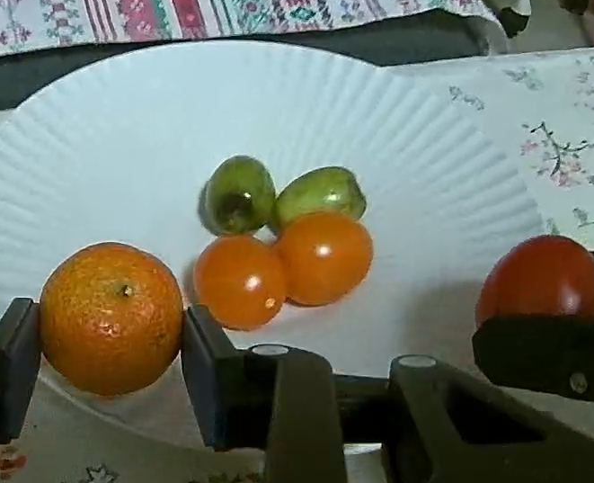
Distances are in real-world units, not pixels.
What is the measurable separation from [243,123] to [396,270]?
99 millimetres

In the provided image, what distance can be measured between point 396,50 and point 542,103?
100 mm

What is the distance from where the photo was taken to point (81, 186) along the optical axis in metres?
0.250

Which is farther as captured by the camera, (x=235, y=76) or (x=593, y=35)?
(x=593, y=35)

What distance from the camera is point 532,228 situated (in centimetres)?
24.1

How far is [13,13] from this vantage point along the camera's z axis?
12.12 inches

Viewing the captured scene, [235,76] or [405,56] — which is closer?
[235,76]

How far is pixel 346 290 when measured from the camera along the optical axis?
0.244 m

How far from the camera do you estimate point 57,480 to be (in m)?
0.185

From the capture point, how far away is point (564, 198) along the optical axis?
0.334 m

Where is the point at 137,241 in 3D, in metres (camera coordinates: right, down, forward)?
(-0.061, 0.000, 0.251)

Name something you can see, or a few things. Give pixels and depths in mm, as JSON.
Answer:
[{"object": "mandarin", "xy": [111, 319], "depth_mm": 140}]

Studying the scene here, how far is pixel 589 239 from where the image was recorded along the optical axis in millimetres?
312

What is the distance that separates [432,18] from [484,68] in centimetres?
4.7

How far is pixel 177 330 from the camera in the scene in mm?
149

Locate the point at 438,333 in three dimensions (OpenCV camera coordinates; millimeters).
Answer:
(49, 31, 223)

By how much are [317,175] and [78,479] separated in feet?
0.468

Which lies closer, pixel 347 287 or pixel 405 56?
pixel 347 287
